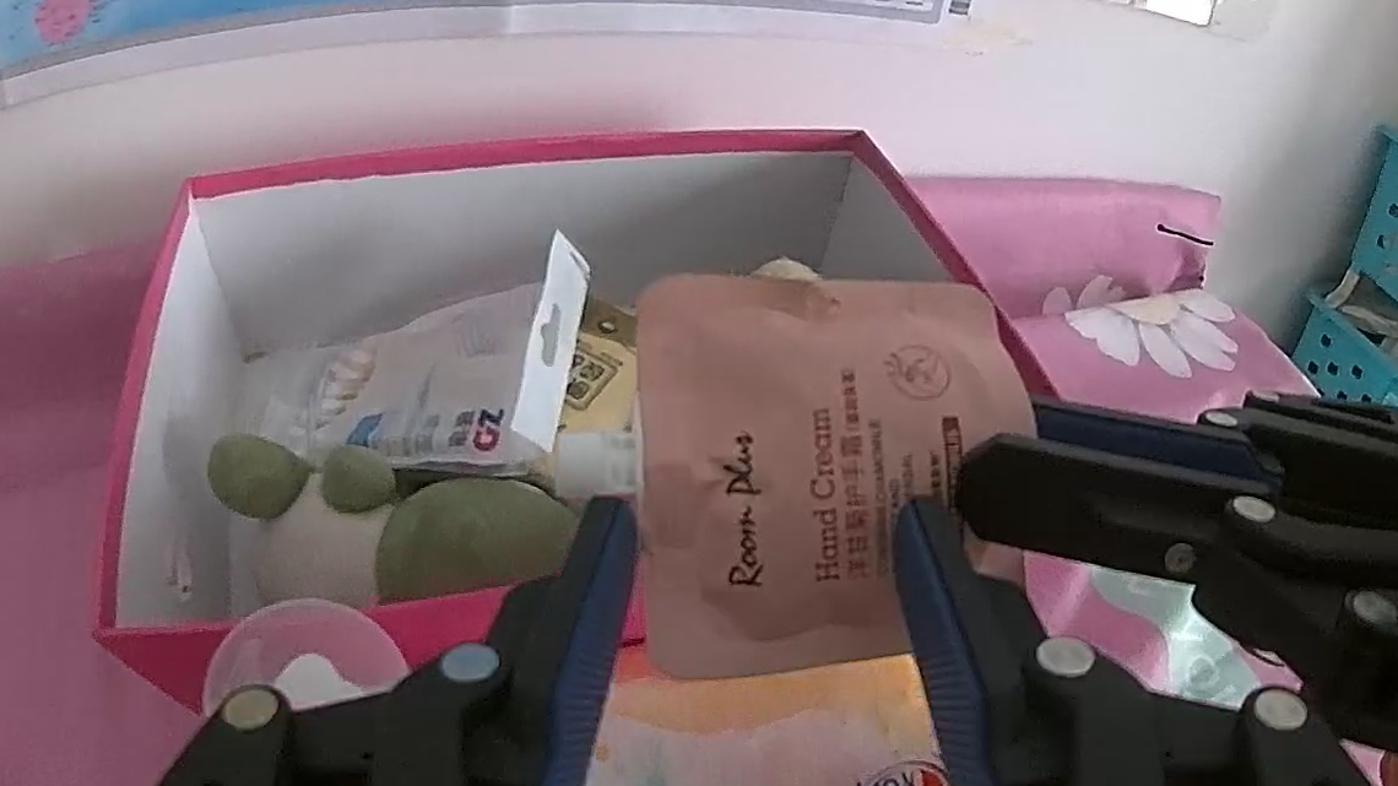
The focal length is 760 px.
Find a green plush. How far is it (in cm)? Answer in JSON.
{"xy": [352, 493], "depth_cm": 19.1}
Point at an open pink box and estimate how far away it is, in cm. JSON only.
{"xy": [179, 418], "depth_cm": 19.1}
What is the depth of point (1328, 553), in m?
0.082
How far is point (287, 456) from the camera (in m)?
0.192
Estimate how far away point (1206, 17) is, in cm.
40.8
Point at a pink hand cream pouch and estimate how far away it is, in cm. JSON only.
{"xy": [794, 466], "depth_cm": 12.7}
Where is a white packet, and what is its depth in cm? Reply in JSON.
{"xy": [423, 395], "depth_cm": 22.7}
